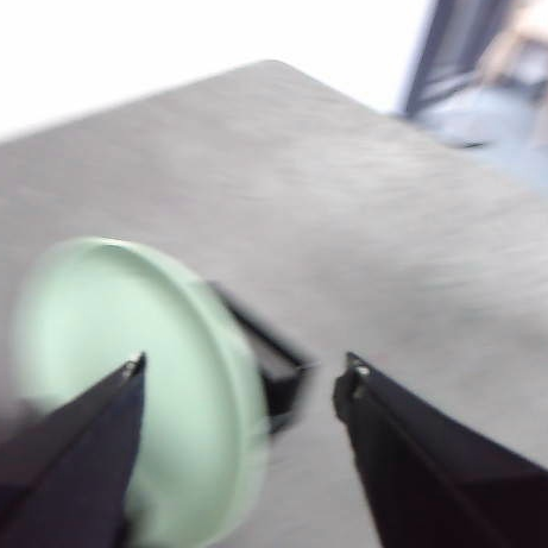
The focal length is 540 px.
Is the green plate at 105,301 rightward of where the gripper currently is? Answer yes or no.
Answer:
No.
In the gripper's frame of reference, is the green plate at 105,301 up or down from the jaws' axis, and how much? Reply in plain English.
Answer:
The up/down move of the end effector in its own frame that lines it up with the green plate at 105,301 is 8.3 centimeters down.
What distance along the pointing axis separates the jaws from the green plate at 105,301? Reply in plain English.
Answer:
In the pointing direction, the distance still to close between the jaws and the green plate at 105,301 is 22.5 centimeters.
